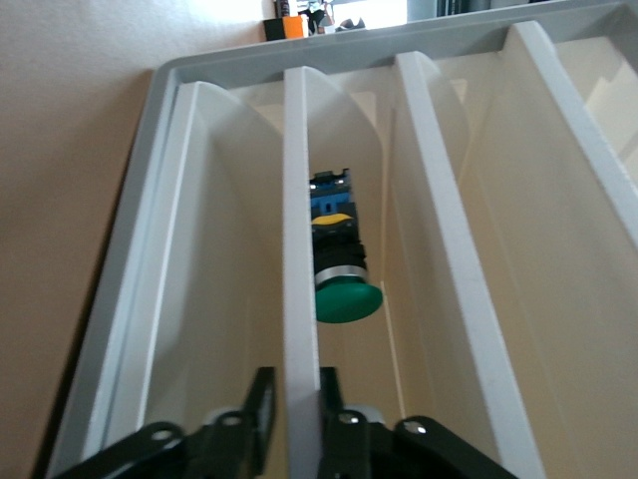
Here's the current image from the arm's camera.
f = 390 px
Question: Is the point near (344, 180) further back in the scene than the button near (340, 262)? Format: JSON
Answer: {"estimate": true}

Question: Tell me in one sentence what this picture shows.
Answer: A black gripper is held over a pale bin with long divided compartments, one of which holds a push button with a round green head and a black and blue body.

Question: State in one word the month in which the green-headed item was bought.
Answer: Unknowable

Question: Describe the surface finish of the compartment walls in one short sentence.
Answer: The compartment walls look plain and mostly smooth, with no printed pattern.

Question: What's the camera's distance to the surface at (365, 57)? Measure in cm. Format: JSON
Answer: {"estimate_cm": 23.3}

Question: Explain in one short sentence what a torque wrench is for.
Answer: A torque wrench tightens a fastener to a set torque.

